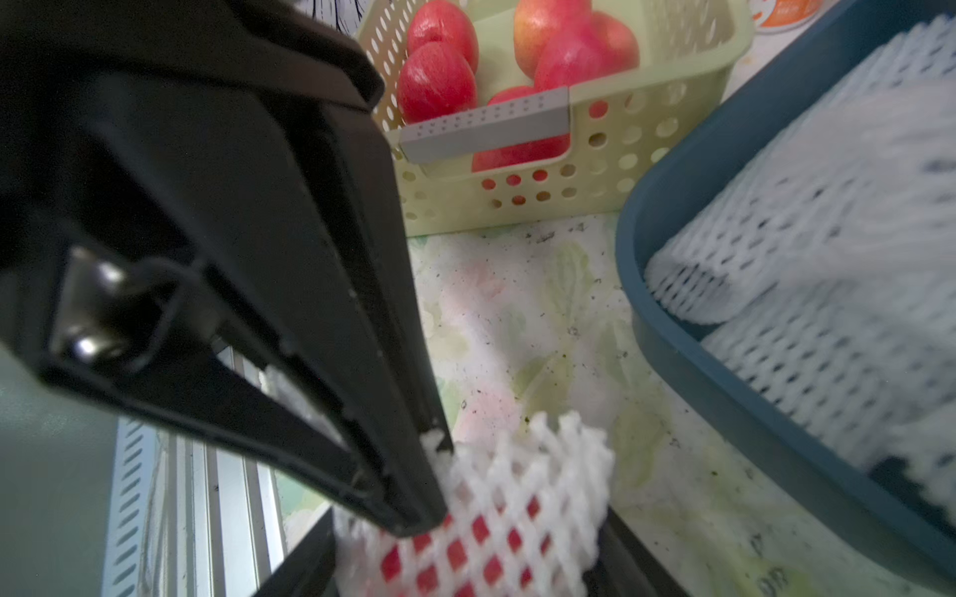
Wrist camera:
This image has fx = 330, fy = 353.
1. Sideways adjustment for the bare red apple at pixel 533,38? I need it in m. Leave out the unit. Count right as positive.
0.041
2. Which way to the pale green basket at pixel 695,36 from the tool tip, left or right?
right
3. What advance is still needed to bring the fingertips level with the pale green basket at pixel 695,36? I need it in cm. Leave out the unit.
13.5
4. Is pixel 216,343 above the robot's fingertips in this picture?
yes
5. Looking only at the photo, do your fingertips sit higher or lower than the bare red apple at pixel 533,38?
lower
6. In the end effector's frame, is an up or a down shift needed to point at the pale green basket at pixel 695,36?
up
